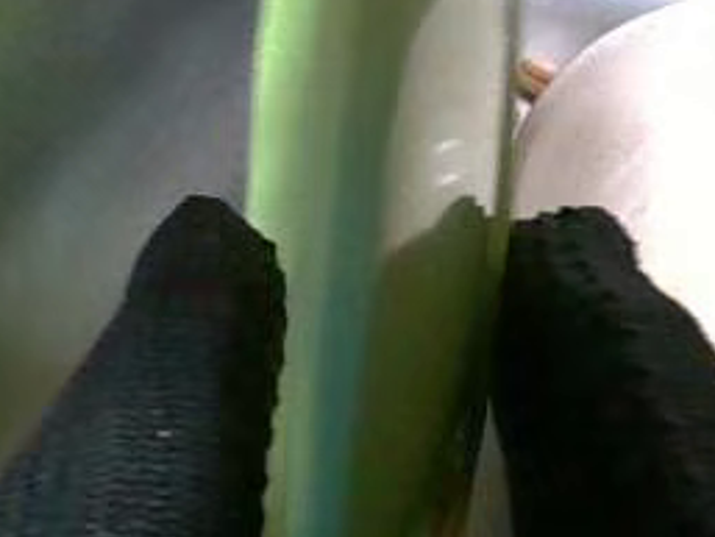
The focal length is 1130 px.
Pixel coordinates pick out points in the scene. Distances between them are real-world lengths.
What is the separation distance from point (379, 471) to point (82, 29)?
197mm

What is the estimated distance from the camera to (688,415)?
0.071 meters

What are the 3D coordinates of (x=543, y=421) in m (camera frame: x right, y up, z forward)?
(0.013, -0.011, 0.082)

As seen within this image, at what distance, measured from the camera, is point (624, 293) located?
0.084 metres

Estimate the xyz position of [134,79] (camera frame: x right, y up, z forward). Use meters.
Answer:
(-0.057, 0.049, 0.279)

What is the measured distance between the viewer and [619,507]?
7.1 centimetres

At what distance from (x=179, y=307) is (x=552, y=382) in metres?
0.028

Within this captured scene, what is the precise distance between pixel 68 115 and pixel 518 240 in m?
0.194

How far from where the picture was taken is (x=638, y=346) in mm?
77

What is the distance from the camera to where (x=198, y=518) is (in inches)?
2.49

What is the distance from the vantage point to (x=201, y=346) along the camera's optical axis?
2.92 inches

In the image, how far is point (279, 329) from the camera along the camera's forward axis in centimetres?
8.3

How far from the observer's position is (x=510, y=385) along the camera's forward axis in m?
0.088

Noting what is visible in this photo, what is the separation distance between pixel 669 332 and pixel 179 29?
0.231 meters

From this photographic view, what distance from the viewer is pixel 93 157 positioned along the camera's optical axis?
0.272 metres

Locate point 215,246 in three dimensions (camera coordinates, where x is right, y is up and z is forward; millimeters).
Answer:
(-11, 2, 84)
